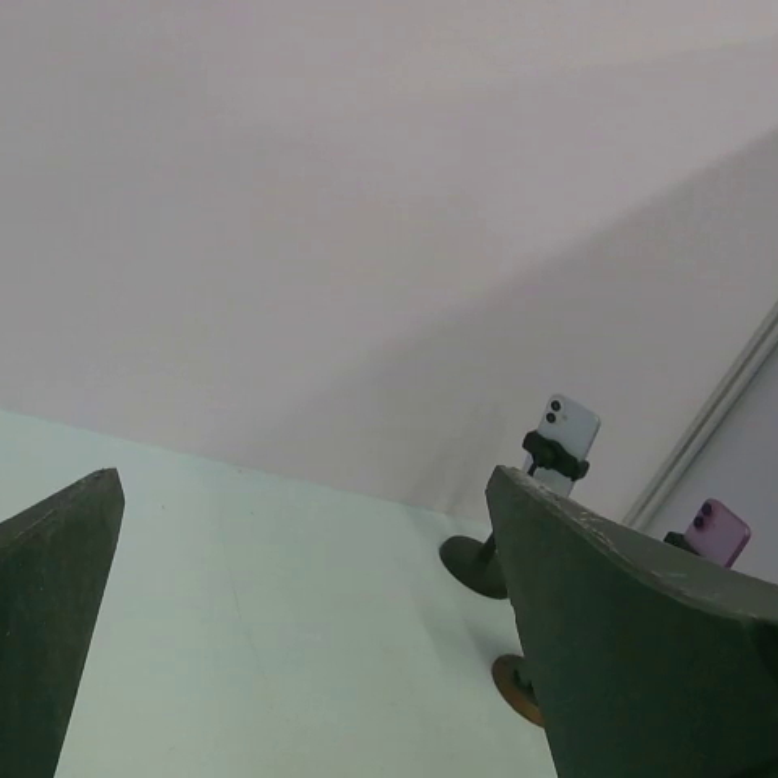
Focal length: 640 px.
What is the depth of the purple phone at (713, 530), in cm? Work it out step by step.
Physical span ≈ 5.8 cm
Edge pixels: (696, 518), (741, 550)
Apparent span = √((741 - 696)² + (550 - 518)²) = 55 px
Distance = focal length · physical span / apparent span = 640 · 5.8 / 55 = 67.5 cm
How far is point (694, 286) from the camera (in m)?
0.905
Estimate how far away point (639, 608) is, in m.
0.080
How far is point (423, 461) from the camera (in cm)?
94.1
